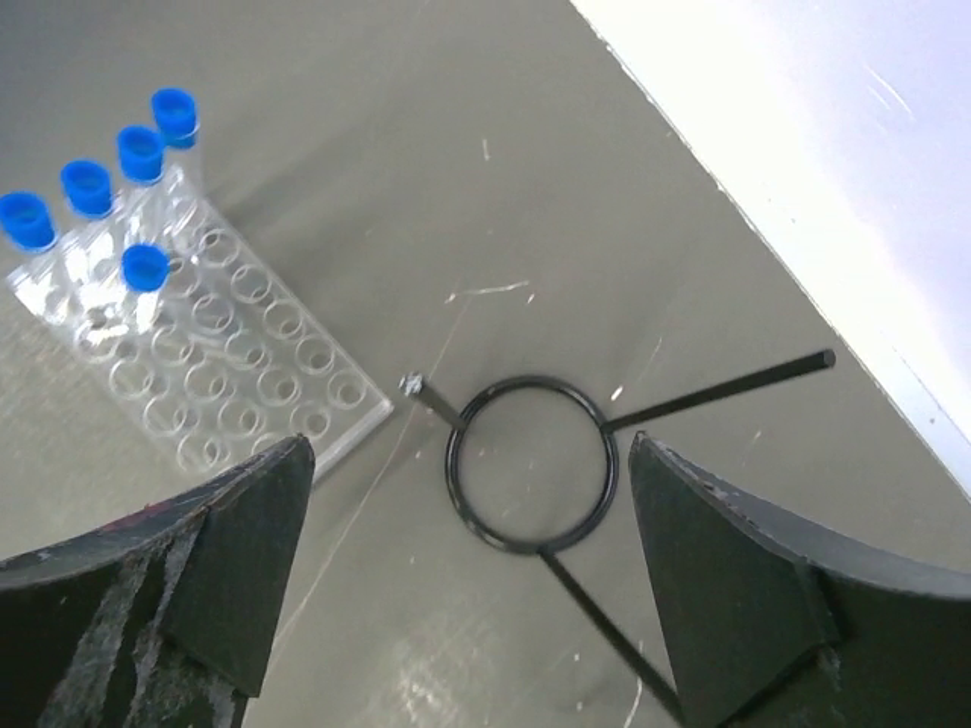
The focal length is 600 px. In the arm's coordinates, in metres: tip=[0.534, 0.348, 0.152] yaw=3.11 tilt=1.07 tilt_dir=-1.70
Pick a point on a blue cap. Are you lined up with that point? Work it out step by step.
Blue cap: pixel (140, 144)
Where the gripper would land if lowered vertically: (423, 463)
Gap right in the image ≈ -0.099 m
Gap up in the image ≈ 0.093 m
Image right, in the arm's axes = (cos(yaw), sin(yaw)) = (cos(3.11), sin(3.11)) = (-1.000, 0.032)
Image up, in the arm's axes = (-sin(yaw), cos(yaw)) = (-0.032, -1.000)
Move = gap right × image right + gap up × image up = -0.099 × (-1.000, 0.032) + 0.093 × (-0.032, -1.000) = (0.096, -0.096) m
New position = tip + move = (0.534, 0.348) + (0.096, -0.096) = (0.630, 0.252) m
Length of the move = √(0.096² + (-0.096)²) = 0.136 m
Lined up (within 0.02 m)? 0.136 ≥ 0.02, so no
